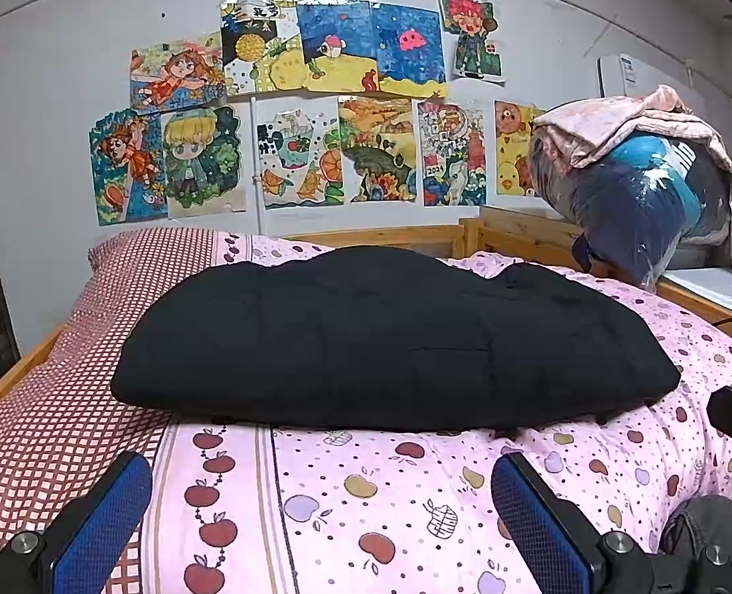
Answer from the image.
> Which is nearest the camera out of the pink quilt seen at <395, 541> and the black garment seen at <395, 342>? Answer in a sentence.
The closer one is the pink quilt.
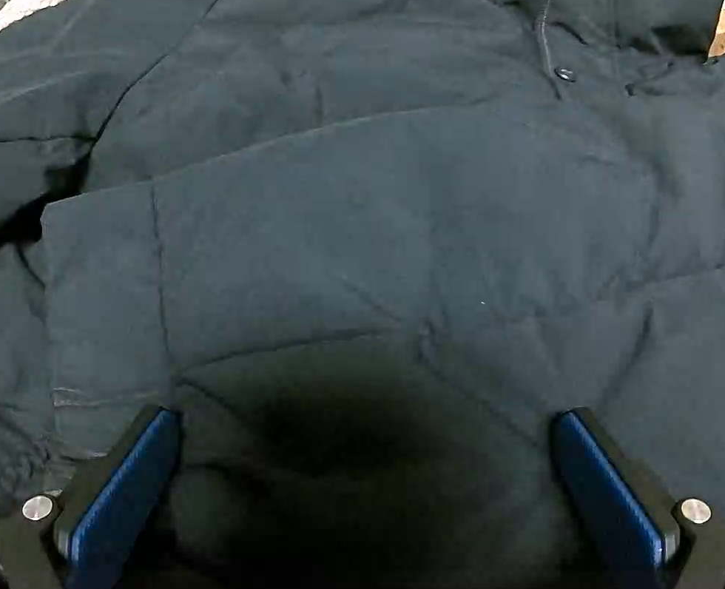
> Which is nearest the camera out of the snap placket seen at <564, 76> and the point at <234, 441>? Answer in a sentence.
The closer one is the point at <234, 441>.
